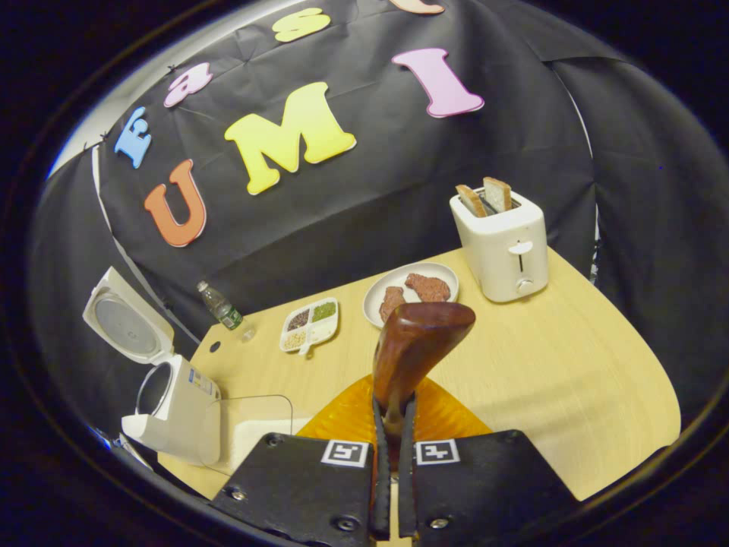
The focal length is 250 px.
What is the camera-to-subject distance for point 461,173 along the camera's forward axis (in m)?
0.569

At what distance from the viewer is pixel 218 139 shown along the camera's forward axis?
0.561 metres

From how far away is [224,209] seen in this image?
2.197ft

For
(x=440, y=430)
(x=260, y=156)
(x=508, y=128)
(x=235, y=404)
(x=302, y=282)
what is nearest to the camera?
(x=440, y=430)

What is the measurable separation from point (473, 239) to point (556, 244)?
563 mm

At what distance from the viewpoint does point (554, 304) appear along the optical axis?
302 mm

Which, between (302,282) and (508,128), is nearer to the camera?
(508,128)

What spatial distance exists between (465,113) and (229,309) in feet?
2.878

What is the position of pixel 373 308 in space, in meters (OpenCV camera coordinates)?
(0.017, 0.082, 0.494)

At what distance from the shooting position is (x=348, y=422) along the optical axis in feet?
0.281

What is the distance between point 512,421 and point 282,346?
1.608 feet

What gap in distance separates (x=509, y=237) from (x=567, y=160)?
0.584 metres

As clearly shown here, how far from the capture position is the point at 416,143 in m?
0.543

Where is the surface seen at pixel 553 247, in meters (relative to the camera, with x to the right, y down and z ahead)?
(0.625, -0.105, 0.630)

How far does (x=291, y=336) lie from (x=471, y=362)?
1.319ft

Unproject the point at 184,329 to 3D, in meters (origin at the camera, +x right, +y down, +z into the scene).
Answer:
(-0.878, 0.291, 0.898)

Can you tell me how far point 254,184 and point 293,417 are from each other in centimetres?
68.3

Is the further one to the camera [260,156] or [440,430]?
[260,156]

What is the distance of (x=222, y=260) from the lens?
0.744 m

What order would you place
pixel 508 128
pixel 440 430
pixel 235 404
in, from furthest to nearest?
pixel 508 128 > pixel 235 404 > pixel 440 430

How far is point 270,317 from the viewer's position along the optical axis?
698 mm

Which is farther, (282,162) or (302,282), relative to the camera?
(302,282)

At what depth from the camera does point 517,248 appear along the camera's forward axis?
0.956ft
